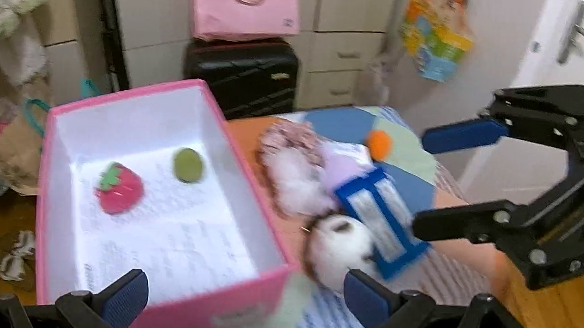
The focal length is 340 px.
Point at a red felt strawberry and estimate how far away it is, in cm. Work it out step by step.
Position in the image: (118, 192)
Edges: (102, 209), (134, 172)
Size in pixels = sqrt((134 - 102)^2 + (209 - 172)^2) = 49 px
Physical size: about 6.0 cm
Depth = focal length * physical size / size in pixels = 340 * 6.0 / 49 = 41.6 cm
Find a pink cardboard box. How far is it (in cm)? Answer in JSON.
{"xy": [212, 258], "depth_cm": 37.5}
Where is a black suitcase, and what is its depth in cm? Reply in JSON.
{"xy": [250, 79], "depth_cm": 98.1}
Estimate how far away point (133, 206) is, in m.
0.415
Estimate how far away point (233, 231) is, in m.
0.399
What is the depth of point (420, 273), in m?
0.372
